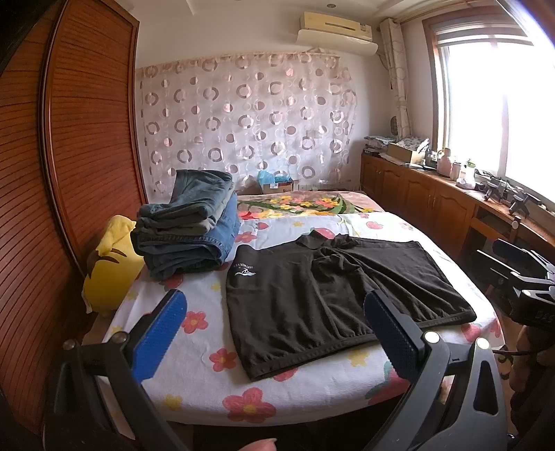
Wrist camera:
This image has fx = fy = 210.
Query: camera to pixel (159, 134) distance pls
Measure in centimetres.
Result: 177.6cm
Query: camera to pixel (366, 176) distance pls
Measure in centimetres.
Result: 218.3cm
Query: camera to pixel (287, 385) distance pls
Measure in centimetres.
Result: 19.2cm
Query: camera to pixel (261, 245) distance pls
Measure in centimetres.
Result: 46.6cm
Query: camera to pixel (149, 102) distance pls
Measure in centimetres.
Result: 159.0cm
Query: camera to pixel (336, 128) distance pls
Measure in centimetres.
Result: 199.6cm
